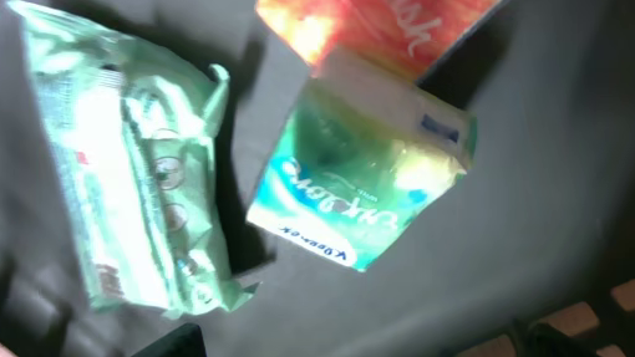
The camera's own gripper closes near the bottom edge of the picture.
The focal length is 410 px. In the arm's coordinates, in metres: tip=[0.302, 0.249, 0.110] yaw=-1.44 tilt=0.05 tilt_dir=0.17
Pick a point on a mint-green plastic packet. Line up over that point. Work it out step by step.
Mint-green plastic packet: at (131, 106)
Going straight down, the gripper lands at: (358, 267)
Error right in the picture: about -0.073 m
Error up in the picture: about 0.047 m
Picture right, in the arm's axes = (cos(yaw), sin(yaw)) = (cos(-1.44), sin(-1.44)) = (0.130, -0.991)
Picture up, in the arm's axes = (-sin(yaw), cos(yaw)) = (0.991, 0.130)
Move = error right * picture right + error up * picture up = -0.073 * (0.130, -0.991) + 0.047 * (0.991, 0.130) = (0.037, 0.078) m
New position = tip + move = (0.302, 0.249) + (0.037, 0.078) = (0.339, 0.327) m
Length of the move = sqrt(0.037^2 + 0.078^2) = 0.086 m
Lined up before the move (within 0.02 m)? 0.086 >= 0.02, so no
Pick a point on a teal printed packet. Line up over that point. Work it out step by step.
Teal printed packet: at (372, 154)
Going straight down, the gripper lands at: (358, 267)
Error right in the picture: about 0.003 m
Error up in the picture: about 0.039 m
Picture right, in the arm's axes = (cos(yaw), sin(yaw)) = (cos(-1.44), sin(-1.44)) = (0.130, -0.991)
Picture up, in the arm's axes = (-sin(yaw), cos(yaw)) = (0.991, 0.130)
Move = error right * picture right + error up * picture up = 0.003 * (0.130, -0.991) + 0.039 * (0.991, 0.130) = (0.039, 0.002) m
New position = tip + move = (0.302, 0.249) + (0.039, 0.002) = (0.341, 0.251) m
Length of the move = sqrt(0.039^2 + 0.002^2) = 0.039 m
Lined up before the move (within 0.02 m)? 0.039 >= 0.02, so no
